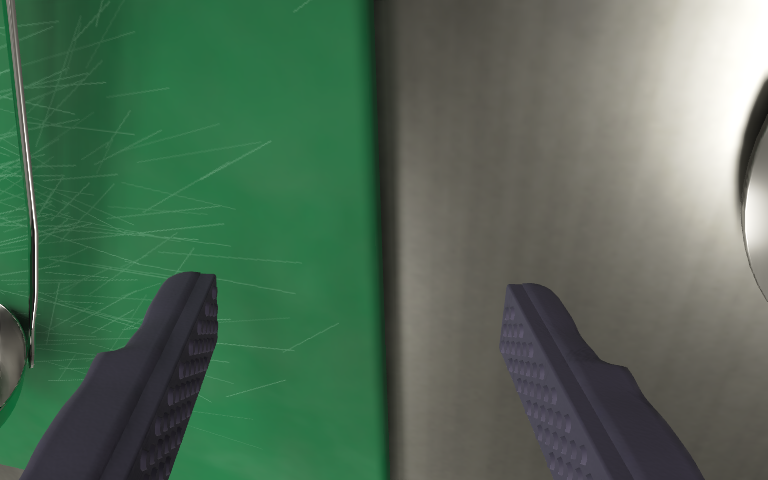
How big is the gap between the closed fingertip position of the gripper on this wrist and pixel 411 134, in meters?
0.093

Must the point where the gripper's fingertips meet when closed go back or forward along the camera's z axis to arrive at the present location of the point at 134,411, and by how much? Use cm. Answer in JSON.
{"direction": "back", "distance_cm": 5.7}

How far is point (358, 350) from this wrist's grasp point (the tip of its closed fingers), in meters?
0.137

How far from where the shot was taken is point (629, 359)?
0.938 ft

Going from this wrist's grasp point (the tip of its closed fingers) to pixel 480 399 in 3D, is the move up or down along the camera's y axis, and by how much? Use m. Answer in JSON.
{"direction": "down", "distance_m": 0.055}

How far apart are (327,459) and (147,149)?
0.184 m

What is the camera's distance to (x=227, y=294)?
0.298 metres

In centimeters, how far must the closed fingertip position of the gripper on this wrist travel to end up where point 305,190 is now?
9.3

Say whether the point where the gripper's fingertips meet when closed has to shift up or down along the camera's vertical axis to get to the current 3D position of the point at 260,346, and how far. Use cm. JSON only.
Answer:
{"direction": "down", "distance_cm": 3.0}

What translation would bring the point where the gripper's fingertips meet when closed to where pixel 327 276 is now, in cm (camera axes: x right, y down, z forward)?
(-1.6, -0.3, 10.9)

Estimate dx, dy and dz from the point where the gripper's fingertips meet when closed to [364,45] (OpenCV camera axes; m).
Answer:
(-0.001, -0.073, 0.045)

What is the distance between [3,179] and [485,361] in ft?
0.681

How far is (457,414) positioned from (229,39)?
19.9 cm

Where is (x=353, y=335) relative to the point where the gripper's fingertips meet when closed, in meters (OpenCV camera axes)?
(-0.007, 0.022, 0.128)

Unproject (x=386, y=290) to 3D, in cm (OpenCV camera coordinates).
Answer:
(0.1, 2.0, 29.4)

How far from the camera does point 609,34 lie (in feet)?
0.674

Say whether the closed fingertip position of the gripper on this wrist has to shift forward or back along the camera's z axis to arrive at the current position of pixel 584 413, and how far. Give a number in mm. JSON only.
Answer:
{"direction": "back", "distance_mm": 51}

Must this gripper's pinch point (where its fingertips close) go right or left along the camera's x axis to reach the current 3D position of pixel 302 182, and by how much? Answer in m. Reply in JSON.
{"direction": "left", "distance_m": 0.023}

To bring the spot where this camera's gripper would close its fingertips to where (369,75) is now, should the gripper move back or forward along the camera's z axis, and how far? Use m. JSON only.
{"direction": "forward", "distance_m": 0.053}

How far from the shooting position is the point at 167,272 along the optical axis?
29.8 cm
